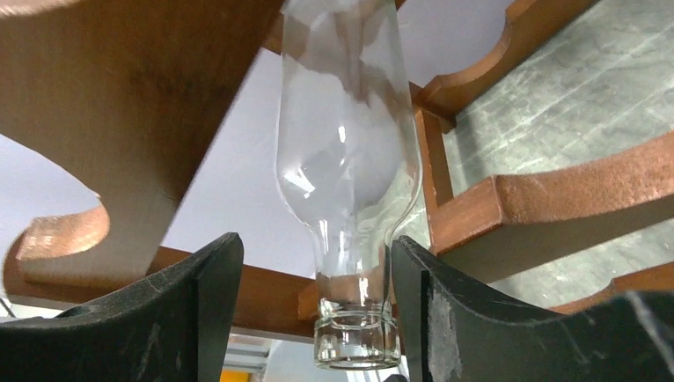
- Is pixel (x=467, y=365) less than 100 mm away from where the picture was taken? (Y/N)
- Y
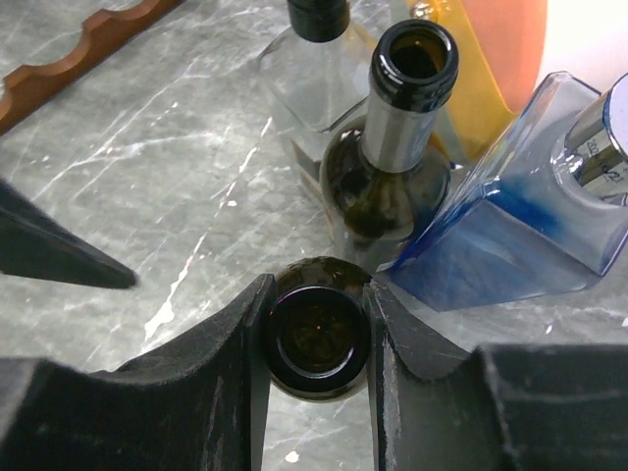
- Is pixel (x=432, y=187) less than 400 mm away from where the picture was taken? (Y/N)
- Y
